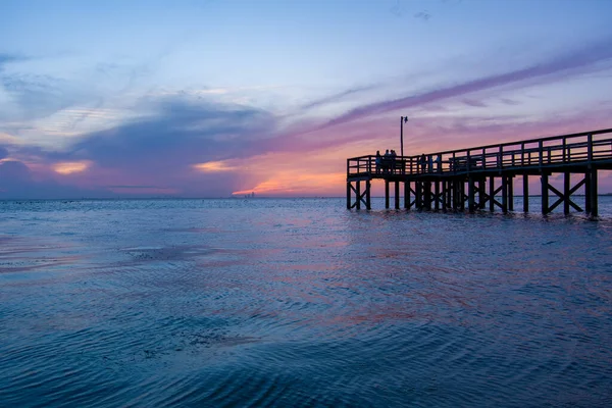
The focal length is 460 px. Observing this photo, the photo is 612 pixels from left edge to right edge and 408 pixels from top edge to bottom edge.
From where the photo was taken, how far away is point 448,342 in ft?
16.8

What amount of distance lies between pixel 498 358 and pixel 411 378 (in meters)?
1.06

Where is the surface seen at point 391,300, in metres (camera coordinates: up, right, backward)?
(-1.52, 1.34, -7.20)

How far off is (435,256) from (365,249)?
250 cm

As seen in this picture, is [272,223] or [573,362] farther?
[272,223]

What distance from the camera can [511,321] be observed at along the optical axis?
5.81m

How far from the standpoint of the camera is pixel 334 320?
6098 millimetres

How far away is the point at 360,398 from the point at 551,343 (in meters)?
2.52

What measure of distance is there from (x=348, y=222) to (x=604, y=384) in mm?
23012

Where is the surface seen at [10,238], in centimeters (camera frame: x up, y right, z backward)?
(-147, -1267, -1961)

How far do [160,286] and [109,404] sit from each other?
4992 mm

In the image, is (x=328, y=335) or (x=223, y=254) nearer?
(x=328, y=335)

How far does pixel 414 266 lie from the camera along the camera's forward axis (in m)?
10.4

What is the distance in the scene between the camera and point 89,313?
6.56 metres

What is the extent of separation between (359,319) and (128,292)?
14.2 ft

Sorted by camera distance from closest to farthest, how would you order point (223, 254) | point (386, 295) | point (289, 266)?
1. point (386, 295)
2. point (289, 266)
3. point (223, 254)

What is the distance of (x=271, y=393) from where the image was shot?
3938 mm

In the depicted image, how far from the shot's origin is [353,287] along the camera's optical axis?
8.32 m

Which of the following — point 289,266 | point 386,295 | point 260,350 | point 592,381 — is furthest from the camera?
point 289,266

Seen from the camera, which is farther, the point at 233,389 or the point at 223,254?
the point at 223,254

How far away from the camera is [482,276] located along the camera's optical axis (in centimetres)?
890

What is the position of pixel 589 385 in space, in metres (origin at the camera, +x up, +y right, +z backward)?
(-1.55, 2.42, -3.91)

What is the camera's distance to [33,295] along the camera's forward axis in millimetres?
7820
